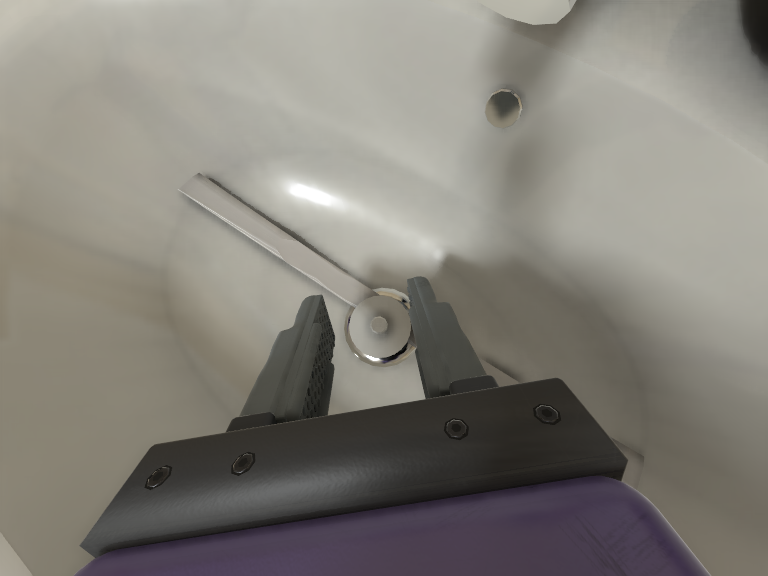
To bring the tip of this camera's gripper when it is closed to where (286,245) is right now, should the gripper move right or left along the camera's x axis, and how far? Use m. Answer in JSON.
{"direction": "left", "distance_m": 0.065}

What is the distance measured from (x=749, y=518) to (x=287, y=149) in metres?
0.309

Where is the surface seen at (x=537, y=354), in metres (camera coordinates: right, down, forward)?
(0.101, 0.044, 0.191)

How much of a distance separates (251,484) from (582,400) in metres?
0.191

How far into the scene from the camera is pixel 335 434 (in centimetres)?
6.0

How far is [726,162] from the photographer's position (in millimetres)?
106

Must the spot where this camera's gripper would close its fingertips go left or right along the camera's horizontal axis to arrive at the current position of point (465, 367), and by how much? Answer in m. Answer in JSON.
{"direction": "right", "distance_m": 0.031}

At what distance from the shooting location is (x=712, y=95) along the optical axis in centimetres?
10.2

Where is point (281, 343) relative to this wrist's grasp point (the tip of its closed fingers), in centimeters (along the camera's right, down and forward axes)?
(-3.2, 1.0, -4.1)

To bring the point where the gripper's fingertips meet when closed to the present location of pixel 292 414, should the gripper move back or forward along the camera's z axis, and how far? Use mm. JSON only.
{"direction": "back", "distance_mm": 71}

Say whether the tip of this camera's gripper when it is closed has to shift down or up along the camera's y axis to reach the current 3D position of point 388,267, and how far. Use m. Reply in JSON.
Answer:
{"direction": "up", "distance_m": 0.027}

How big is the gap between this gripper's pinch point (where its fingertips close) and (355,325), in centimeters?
5.7

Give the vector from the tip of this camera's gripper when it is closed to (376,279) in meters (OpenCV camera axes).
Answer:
(0.002, -0.018, 0.066)

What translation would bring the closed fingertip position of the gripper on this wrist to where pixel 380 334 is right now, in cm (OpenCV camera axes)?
(0.5, 2.2, 5.1)

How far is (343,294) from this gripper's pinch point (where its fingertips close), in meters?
0.065

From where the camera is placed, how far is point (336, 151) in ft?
0.676

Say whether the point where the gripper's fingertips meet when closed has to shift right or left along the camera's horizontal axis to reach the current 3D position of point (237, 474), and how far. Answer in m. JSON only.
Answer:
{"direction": "left", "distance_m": 0.021}

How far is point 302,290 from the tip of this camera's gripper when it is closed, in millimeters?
86

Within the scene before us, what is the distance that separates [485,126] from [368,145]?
3.07 inches

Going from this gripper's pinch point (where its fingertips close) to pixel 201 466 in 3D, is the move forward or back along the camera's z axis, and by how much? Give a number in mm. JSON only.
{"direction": "back", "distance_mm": 94}
